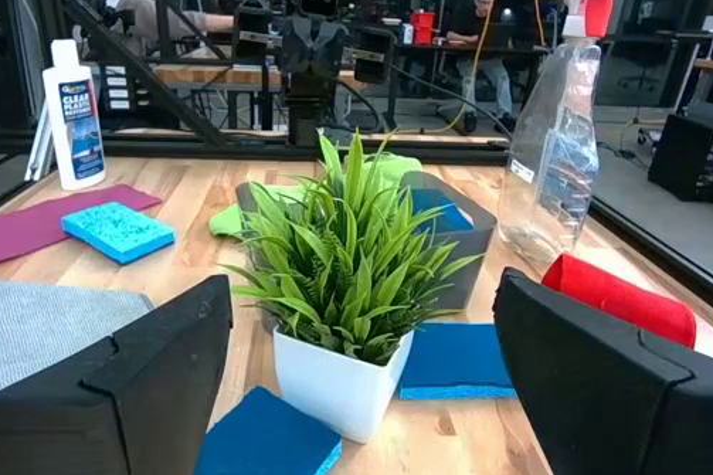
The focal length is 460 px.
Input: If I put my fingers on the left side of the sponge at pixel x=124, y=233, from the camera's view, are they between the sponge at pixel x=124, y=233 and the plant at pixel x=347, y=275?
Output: No.
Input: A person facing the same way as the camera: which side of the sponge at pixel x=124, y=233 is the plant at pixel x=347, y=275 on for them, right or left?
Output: Right.
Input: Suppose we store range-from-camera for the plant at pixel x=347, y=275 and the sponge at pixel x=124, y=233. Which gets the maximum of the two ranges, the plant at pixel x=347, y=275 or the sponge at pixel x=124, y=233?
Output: The sponge.
